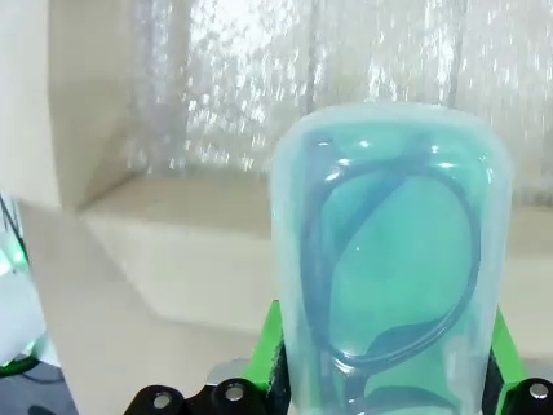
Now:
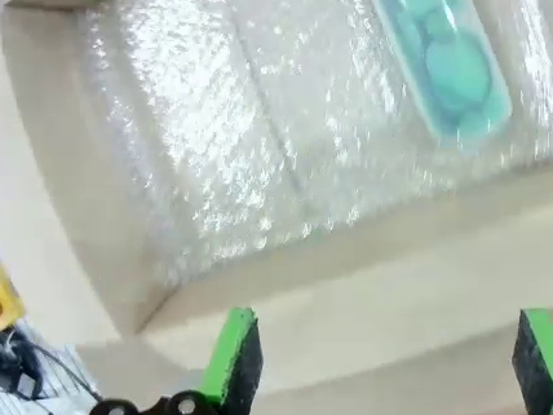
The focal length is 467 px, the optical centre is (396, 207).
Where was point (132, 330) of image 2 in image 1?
[76, 203]
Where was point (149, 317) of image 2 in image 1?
[98, 195]
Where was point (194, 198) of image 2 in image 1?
[197, 86]
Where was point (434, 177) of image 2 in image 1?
hidden
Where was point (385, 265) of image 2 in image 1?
hidden
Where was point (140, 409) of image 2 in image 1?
[57, 278]
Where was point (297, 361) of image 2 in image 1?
[236, 300]
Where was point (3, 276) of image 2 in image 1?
out of view
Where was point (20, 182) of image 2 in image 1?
out of view
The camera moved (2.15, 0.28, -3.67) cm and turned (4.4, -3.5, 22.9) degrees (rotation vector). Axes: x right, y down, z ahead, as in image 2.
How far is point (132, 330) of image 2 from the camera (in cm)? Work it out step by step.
In image 1: (76, 203)
Lens distortion: too large to triangulate
Estimated depth ~ 27.9 cm
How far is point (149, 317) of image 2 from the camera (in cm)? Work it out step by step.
In image 1: (98, 195)
Lens distortion: too large to triangulate
Estimated depth ~ 30.1 cm
